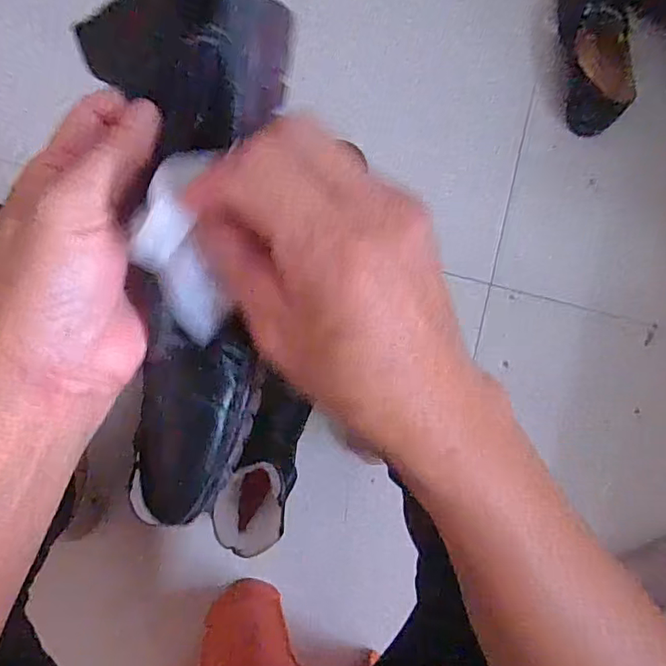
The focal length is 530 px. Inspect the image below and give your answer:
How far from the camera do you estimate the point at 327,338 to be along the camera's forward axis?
0.16 metres

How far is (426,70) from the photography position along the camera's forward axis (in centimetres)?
86.3

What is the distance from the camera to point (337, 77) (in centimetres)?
91.2

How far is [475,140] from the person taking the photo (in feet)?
2.73

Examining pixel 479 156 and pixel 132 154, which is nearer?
pixel 132 154

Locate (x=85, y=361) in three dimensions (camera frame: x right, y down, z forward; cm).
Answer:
(-8.7, 1.0, 18.1)

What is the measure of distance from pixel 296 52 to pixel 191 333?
85.0 centimetres

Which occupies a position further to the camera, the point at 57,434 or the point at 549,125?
the point at 549,125

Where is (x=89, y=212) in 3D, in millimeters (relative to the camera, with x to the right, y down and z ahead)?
(-80, -39, 173)

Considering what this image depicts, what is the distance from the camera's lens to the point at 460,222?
2.842 ft

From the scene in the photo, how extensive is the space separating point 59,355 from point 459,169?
30.91 inches

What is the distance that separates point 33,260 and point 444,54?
832 mm

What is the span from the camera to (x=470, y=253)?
2.808 feet

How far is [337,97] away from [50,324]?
0.86 meters

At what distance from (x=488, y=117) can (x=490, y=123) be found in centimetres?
1.0

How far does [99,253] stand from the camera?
0.18 metres

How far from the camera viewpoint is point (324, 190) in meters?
0.15

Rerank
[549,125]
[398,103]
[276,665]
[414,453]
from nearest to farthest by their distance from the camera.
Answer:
1. [414,453]
2. [276,665]
3. [549,125]
4. [398,103]

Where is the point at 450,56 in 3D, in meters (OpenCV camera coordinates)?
(0.177, -0.420, 0.840)

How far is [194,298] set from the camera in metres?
0.19

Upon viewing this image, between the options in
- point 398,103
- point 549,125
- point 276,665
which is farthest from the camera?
point 398,103

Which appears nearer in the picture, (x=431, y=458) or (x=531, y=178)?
(x=431, y=458)

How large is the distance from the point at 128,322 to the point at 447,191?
75.9cm
